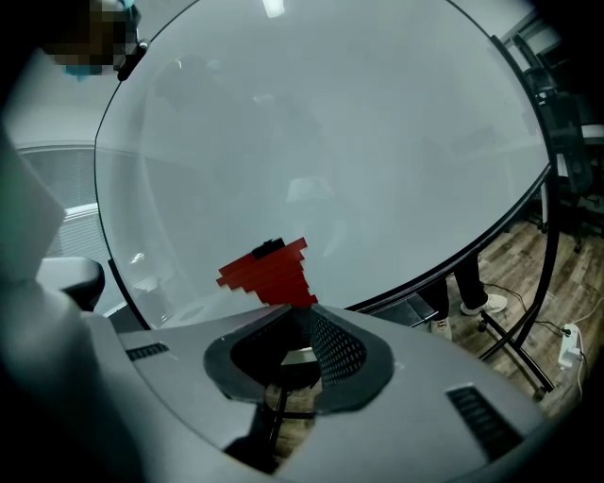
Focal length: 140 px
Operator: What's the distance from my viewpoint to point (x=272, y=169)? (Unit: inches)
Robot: 4.3 in
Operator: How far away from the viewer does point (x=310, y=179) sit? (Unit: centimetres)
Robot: 10.8 cm
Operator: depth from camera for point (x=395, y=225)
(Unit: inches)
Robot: 4.3 in
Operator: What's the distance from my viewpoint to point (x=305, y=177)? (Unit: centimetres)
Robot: 10.8 cm
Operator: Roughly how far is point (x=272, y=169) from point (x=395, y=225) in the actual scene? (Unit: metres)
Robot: 0.113 m
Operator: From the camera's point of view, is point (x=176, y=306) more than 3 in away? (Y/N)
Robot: Y
